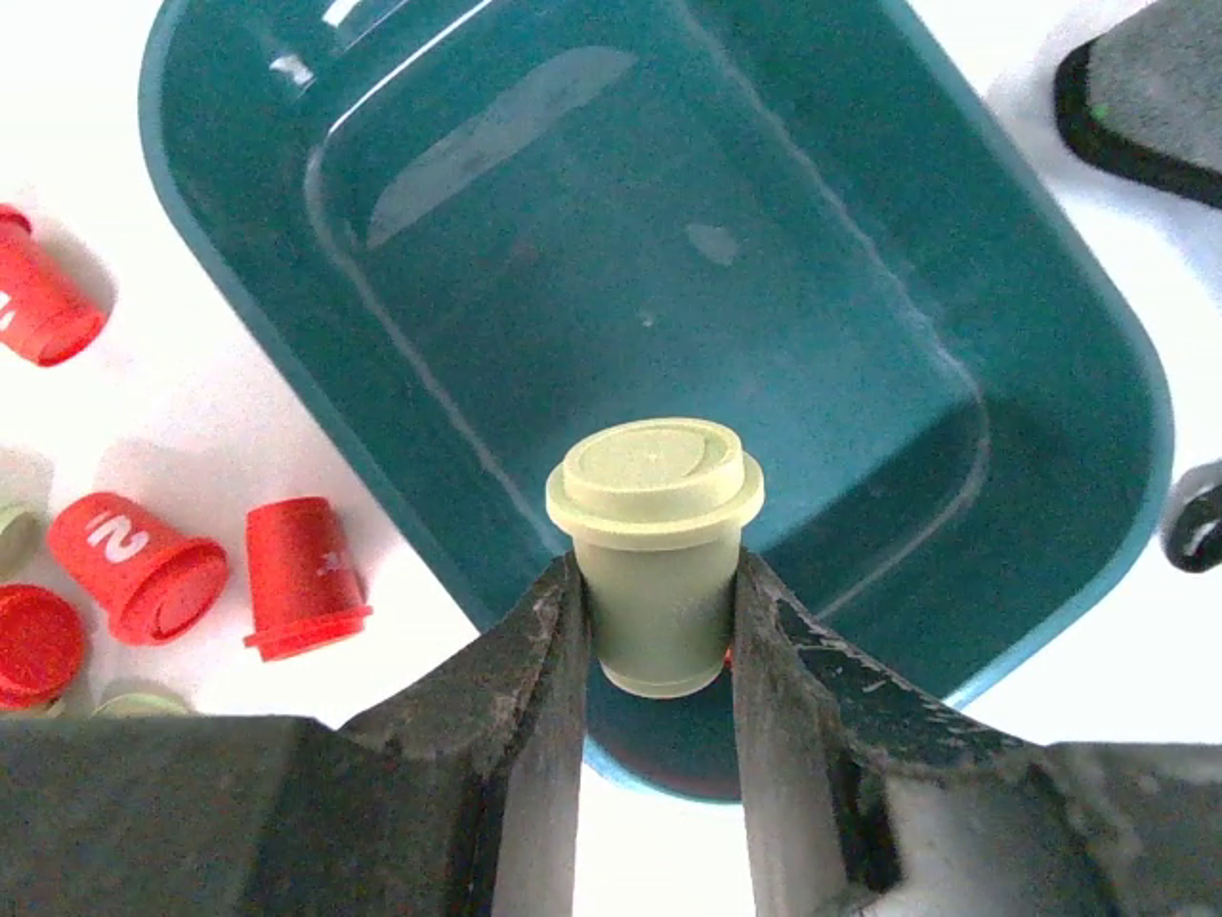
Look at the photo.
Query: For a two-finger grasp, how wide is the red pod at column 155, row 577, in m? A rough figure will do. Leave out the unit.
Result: 0.03
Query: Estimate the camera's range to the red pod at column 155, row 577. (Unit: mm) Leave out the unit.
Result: 208
